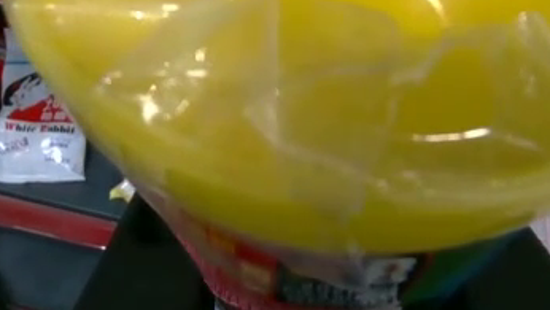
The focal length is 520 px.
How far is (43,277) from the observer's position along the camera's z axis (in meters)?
1.005

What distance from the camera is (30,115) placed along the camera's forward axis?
66.1 cm

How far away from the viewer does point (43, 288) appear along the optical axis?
3.270 feet

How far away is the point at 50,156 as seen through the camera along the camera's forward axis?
65.2cm

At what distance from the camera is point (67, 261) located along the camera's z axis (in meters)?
1.021

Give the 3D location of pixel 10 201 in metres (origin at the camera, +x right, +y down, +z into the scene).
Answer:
(-0.332, 0.058, 0.648)

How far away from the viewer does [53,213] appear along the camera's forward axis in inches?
25.61

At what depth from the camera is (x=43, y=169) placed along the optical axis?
2.134ft

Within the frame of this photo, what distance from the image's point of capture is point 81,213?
2.122ft

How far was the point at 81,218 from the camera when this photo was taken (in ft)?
2.127
